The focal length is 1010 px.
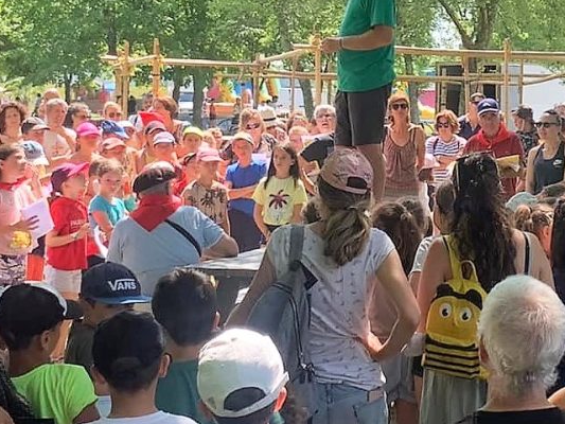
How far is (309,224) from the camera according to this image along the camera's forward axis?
13.3 ft

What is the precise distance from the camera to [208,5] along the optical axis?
36344mm

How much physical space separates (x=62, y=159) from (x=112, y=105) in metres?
5.55

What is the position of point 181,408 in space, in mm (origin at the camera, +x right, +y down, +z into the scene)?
(-349, 689, 3680)

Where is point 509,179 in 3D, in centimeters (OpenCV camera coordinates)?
(208, -30, 912)

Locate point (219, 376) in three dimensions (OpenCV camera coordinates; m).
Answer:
(-0.15, 0.41, 2.62)

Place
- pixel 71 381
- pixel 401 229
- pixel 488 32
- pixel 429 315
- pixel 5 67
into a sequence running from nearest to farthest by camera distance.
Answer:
pixel 71 381 → pixel 429 315 → pixel 401 229 → pixel 488 32 → pixel 5 67

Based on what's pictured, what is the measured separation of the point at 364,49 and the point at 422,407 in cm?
220

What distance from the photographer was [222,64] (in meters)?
14.9

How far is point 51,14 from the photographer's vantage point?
3644cm

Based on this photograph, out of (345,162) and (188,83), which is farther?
(188,83)

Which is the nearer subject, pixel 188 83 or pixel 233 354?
pixel 233 354

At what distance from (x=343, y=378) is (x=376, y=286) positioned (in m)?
0.45

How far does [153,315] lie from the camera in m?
3.53

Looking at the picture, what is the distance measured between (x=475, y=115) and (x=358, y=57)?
8757 mm

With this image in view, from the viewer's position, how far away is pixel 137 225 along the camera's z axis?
5.48 metres

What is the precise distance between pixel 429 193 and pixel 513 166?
0.96 m

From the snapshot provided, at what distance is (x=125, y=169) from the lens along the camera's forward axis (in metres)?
9.31

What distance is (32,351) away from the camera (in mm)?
3483

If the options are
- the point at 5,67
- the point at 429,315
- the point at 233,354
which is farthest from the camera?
the point at 5,67

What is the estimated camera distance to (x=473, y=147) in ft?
31.0

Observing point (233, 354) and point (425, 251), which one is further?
point (425, 251)

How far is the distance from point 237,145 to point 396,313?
15.9 ft
